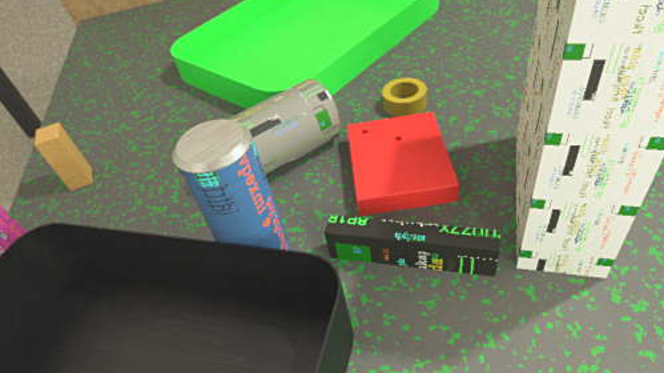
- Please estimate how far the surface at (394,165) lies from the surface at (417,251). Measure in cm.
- About 10.2 centimeters.
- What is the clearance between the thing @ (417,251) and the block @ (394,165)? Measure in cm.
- About 3.1 centimeters.
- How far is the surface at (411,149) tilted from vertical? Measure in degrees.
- About 90°.
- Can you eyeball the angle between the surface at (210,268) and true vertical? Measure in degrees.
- About 0°.
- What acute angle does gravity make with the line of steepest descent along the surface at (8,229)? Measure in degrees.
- About 0°.
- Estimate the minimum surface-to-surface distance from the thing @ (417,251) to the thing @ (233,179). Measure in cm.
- About 3.2 centimeters.
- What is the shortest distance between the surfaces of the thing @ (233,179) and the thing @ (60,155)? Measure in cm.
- About 21.5 centimeters.
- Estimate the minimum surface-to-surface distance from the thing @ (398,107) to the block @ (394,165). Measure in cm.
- About 2.5 centimeters.
